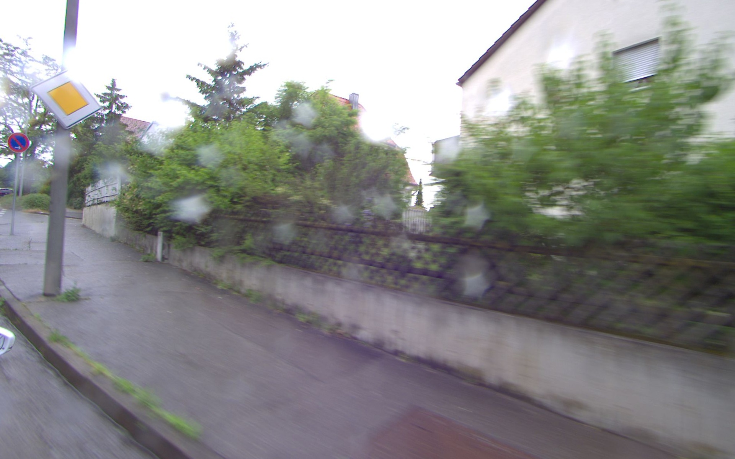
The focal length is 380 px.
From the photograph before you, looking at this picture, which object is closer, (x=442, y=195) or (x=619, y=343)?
(x=619, y=343)

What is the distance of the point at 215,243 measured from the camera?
293 inches

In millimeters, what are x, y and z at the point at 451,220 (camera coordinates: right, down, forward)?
(1118, -254, 5116)

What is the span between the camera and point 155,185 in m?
8.70

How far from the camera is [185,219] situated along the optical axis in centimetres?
826

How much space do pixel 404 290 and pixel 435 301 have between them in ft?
2.60

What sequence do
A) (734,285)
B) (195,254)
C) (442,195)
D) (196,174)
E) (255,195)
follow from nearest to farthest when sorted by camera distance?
(734,285), (442,195), (255,195), (195,254), (196,174)

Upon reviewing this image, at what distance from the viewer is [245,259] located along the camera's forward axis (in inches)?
255

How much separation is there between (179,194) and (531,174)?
7.34 m

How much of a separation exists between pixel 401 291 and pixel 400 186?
4.40m

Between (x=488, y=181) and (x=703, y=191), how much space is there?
1779mm

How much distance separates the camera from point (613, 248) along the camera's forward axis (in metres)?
3.16

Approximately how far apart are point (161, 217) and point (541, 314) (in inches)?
319

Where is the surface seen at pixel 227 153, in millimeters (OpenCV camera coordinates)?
(-3195, -1869, 8493)

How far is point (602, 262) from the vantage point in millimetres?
3231

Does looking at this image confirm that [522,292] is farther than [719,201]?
Yes

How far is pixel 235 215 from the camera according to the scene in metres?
7.20

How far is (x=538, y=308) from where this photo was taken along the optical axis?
3.47m

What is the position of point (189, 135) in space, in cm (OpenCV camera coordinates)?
(-430, -240, 904)

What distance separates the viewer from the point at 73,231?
14784 millimetres

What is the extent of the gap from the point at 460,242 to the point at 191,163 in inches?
283

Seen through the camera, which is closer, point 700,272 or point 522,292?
point 700,272

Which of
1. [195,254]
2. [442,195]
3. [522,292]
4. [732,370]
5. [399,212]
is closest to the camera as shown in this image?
[732,370]
